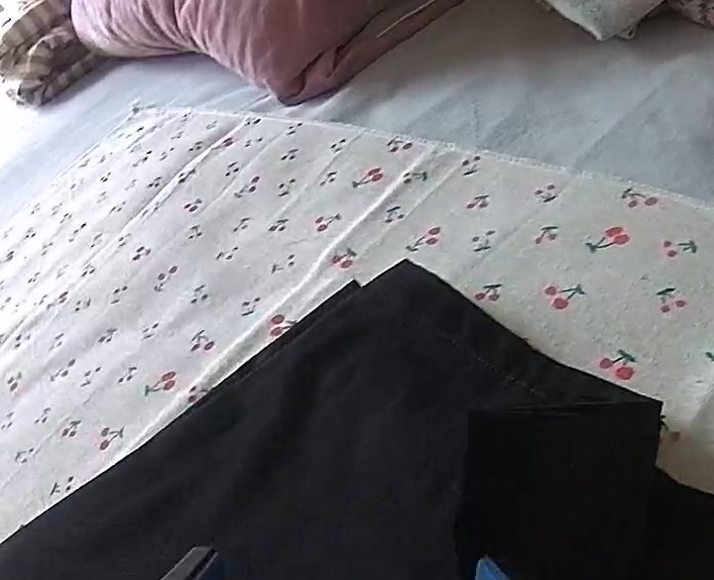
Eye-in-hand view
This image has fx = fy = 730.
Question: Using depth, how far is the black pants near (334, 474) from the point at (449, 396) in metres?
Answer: Approx. 0.049 m

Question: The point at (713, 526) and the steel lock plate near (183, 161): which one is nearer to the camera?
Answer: Not in this picture

